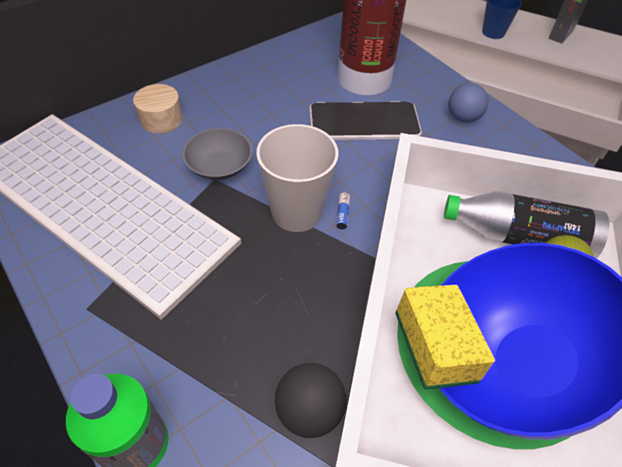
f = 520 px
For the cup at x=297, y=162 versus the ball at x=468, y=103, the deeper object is the ball.
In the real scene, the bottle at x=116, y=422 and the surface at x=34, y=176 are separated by 400 millimetres, point to point.
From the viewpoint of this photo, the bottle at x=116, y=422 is 394 millimetres away.
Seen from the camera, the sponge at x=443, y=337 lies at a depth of 452 millimetres.
